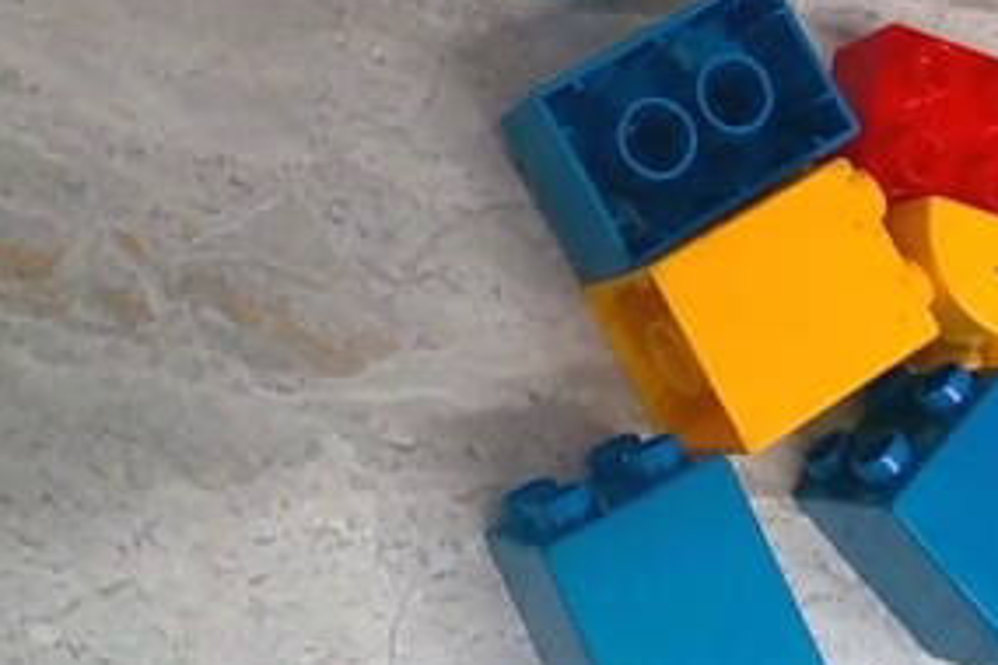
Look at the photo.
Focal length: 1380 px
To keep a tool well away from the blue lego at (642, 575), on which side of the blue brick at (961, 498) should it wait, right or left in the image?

right

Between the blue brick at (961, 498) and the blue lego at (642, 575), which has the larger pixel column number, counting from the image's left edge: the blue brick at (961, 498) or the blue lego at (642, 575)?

the blue brick

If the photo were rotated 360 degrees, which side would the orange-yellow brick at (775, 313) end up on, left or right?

right

